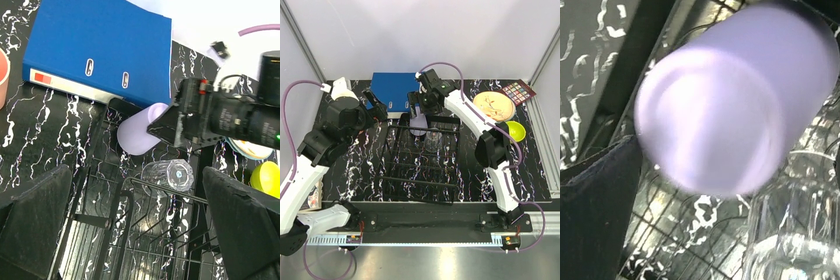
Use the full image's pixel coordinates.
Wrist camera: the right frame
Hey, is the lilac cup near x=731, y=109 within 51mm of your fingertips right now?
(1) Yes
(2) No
1
